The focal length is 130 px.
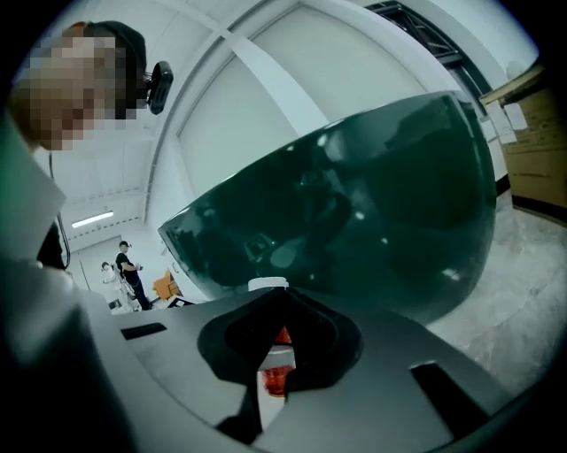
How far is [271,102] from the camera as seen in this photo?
94.5 centimetres

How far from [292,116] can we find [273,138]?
30.6 centimetres

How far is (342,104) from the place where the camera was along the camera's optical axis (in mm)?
724

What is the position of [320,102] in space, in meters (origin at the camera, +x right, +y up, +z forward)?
(0.265, 0.906, 0.783)

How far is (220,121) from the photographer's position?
48.37 inches

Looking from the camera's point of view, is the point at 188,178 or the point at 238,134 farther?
the point at 188,178

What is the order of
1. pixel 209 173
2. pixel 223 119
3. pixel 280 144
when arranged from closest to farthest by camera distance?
pixel 280 144 → pixel 223 119 → pixel 209 173

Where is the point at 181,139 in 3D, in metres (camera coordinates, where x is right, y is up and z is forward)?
(-1.707, 1.375, 1.655)

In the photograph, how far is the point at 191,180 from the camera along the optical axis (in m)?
1.688

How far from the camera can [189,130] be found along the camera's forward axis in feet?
4.980

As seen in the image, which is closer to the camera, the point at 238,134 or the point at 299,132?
the point at 299,132

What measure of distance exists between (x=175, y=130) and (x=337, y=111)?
2446mm

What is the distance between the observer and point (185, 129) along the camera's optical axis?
1556 mm

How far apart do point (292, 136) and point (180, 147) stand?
6.501 feet

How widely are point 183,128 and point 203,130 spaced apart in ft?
2.202

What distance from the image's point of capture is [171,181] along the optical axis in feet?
5.627

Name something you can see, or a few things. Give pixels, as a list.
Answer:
- red bottle (274,379)

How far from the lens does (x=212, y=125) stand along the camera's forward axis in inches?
50.79
